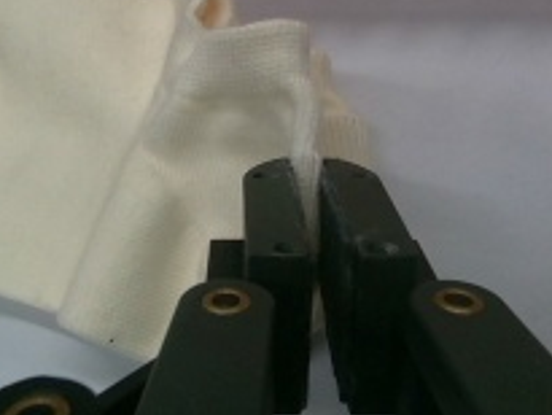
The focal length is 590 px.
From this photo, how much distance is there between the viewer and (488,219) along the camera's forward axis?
0.122m

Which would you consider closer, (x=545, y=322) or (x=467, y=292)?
(x=467, y=292)

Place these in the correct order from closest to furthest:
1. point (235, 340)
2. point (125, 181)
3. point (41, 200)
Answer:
1. point (235, 340)
2. point (125, 181)
3. point (41, 200)

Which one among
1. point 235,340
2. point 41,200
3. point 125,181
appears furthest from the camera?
point 41,200

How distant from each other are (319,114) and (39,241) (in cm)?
6.6

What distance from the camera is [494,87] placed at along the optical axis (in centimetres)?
13.8

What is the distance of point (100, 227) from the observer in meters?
0.103

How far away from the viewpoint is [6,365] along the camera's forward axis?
12.9 centimetres

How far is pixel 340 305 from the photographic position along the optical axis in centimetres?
7.9

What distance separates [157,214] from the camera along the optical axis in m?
0.102

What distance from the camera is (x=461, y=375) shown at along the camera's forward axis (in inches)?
2.32

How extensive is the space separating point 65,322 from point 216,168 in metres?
0.037

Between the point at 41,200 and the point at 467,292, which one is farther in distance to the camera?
the point at 41,200

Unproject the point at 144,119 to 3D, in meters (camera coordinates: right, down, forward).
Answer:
(-0.027, -0.018, 0.117)

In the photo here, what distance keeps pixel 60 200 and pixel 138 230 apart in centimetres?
3.4

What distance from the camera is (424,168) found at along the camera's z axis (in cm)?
13.1

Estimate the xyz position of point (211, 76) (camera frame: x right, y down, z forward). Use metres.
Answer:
(-0.011, -0.022, 0.097)

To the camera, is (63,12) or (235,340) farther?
(63,12)

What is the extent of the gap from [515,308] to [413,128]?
4.7cm

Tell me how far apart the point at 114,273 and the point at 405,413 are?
2.04 inches

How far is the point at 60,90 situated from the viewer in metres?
0.136

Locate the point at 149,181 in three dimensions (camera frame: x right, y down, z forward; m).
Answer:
(-0.023, -0.005, 0.104)
